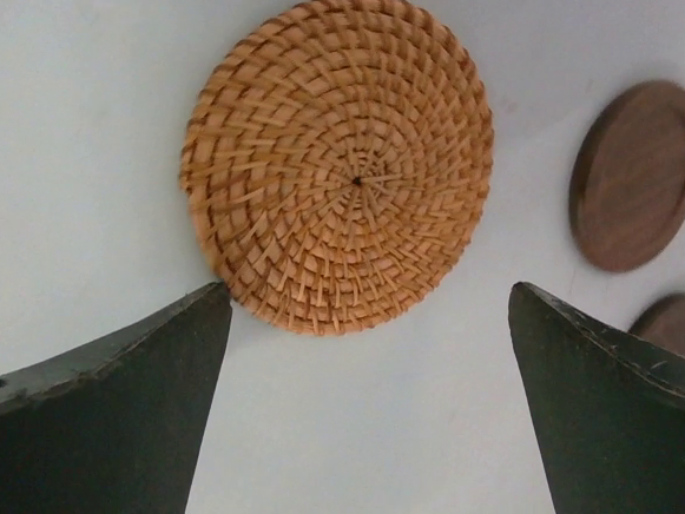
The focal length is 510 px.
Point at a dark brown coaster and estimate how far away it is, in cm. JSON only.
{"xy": [638, 169], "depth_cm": 22.6}
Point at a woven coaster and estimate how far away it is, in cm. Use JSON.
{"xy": [335, 155], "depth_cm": 15.1}
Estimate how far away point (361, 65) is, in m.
0.15
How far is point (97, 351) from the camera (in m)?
0.09
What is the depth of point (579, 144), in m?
0.21
